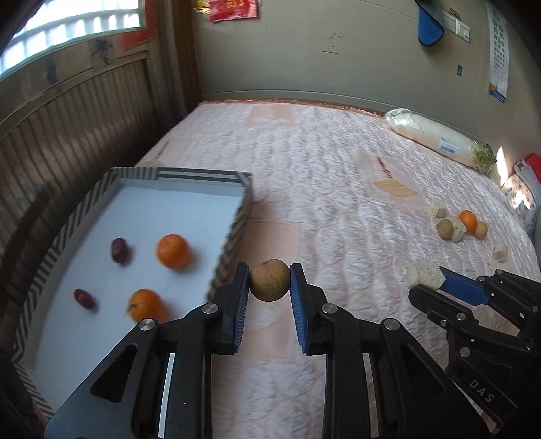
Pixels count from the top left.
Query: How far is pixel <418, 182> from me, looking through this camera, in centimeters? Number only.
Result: 27.0
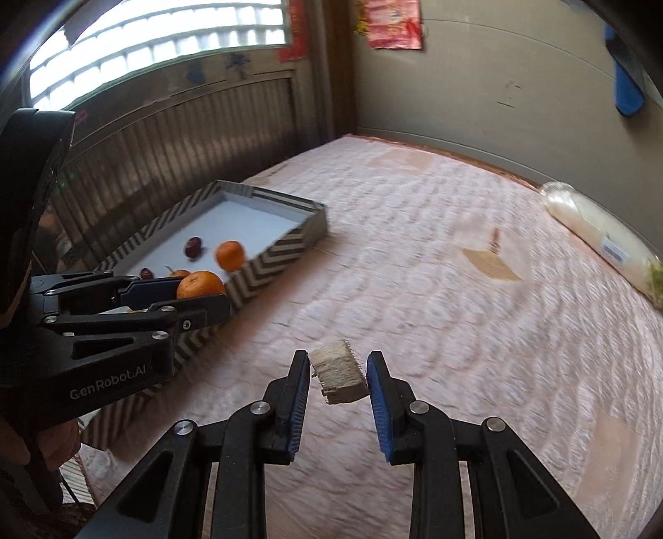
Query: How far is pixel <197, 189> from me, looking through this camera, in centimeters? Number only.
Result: 45.8
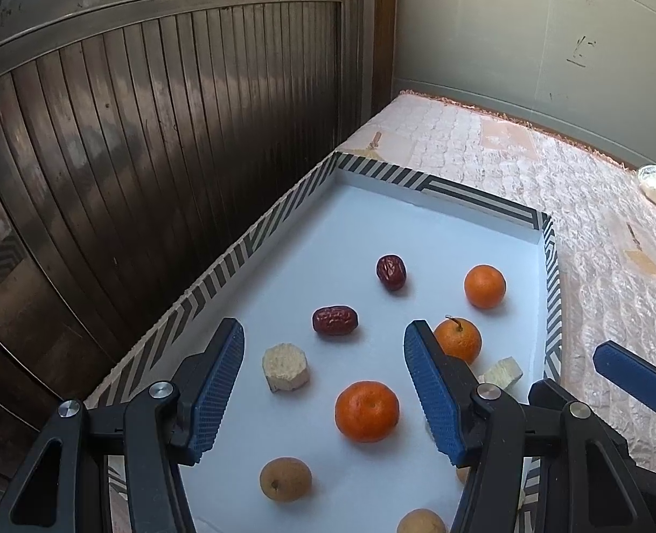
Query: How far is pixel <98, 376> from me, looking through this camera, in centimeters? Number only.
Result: 27.3
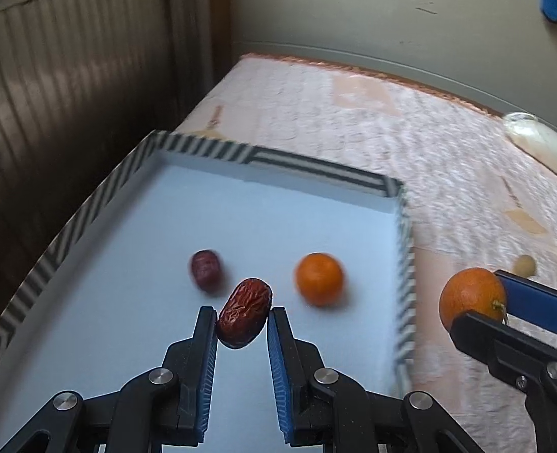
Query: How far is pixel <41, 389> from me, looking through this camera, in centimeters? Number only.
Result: 12.8
